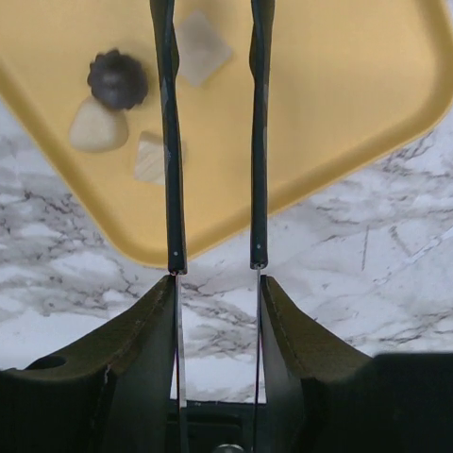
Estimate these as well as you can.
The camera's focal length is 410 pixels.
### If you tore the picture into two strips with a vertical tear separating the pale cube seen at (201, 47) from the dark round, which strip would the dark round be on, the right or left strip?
left

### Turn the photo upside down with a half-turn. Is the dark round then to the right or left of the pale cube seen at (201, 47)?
right

